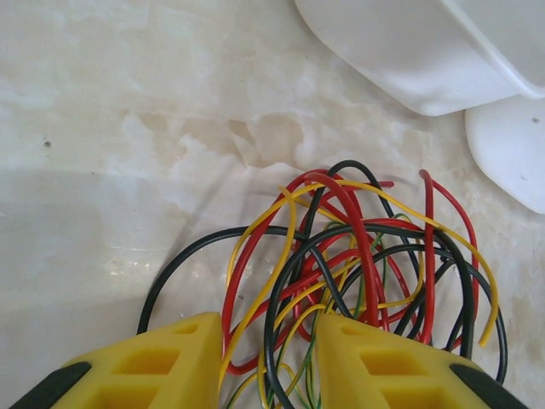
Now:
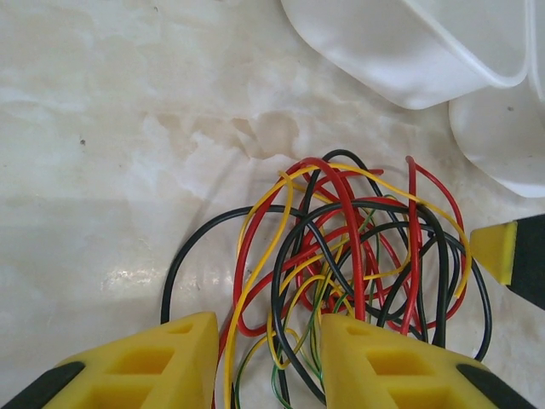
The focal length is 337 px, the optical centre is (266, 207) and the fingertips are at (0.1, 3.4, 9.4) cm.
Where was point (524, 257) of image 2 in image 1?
out of view
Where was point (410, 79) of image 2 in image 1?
[430, 83]
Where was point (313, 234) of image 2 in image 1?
[315, 259]
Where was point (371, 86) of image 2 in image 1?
[386, 89]
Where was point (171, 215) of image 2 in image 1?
[152, 232]
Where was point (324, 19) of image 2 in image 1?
[340, 10]
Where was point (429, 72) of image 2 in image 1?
[454, 76]
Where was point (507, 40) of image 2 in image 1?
[538, 44]
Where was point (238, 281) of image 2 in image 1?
[228, 312]
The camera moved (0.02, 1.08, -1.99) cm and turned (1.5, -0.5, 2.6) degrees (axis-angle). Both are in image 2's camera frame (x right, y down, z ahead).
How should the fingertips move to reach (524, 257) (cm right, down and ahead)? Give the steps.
Same point in image 1: out of view, so can't triangulate
Depth ≈ 16.1 cm
Right of the camera ≈ 12.6 cm
Down from the camera ≈ 2.5 cm
From the fingertips = (right, down, depth) − fingertips = (12.6, 2.5, 16.1) − (0.1, 3.4, 9.4) = (12.5, -0.9, 6.7) cm
Would closing now pinch that exact spot? no
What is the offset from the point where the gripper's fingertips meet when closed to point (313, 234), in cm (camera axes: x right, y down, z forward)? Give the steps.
Same point in image 1: (315, 259)
Lens distortion: small
Corrected for the turn = (315, 259) rotated by (-1.5, 0.5, -2.6) degrees = (321, 266)
Parallax in y = 266 − 234 = 32 px
Pixels from centre = 266 − 207 = 59 px
Depth = (focal length × move down − pixels from centre × move ahead) ÷ parallax = (337 × 1.08 − 59 × (-1.99)) ÷ 32 = (363.96 − (-117.41)) ÷ 32 = 481.37 ÷ 32 = 15.0 cm
Right of the camera = (x − centre x) × depth ÷ focal length = (313 − 266) × 15.0 ÷ 337 = 2.1 cm
Down from the camera = (y − centre y) × depth ÷ focal length = (234 − 207) × 15.0 ÷ 337 = 1.2 cm
From the fingertips = (right, down, depth) − fingertips = (2.1, 1.2, 15.0) − (0.1, 3.4, 9.4) = (2.0, -2.2, 5.6) cm
Would closing now pinch that exact spot? no
